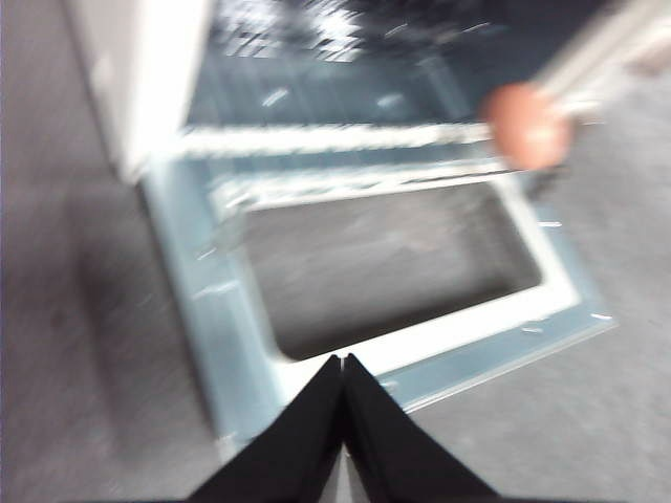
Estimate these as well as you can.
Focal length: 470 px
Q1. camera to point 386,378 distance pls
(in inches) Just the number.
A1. 9.9

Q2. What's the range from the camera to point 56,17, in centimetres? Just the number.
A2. 31.1

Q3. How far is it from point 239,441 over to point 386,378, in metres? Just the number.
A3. 0.082

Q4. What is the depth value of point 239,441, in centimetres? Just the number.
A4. 24.4

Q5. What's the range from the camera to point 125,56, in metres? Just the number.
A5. 0.195

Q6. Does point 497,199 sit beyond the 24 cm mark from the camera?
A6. yes

